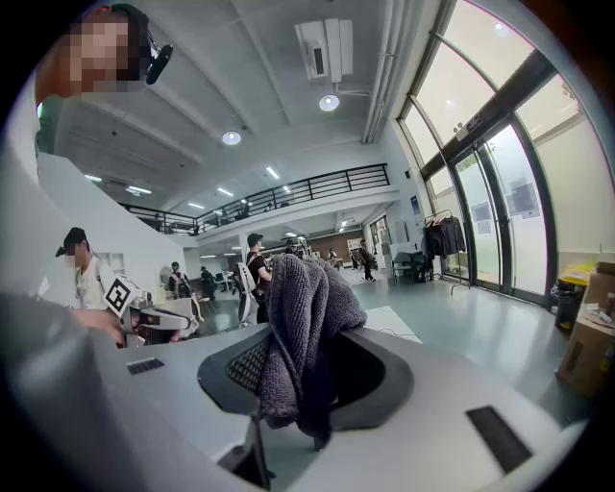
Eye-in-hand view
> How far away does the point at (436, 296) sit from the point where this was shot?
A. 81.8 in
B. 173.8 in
A.
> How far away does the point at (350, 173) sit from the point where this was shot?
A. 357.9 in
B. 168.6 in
B.
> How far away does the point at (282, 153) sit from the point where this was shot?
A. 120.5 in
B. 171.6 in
B.
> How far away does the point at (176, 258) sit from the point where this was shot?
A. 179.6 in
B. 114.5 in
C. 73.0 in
B.
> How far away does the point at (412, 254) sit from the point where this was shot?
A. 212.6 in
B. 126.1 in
B.
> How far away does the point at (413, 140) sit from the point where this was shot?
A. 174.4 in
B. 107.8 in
B.
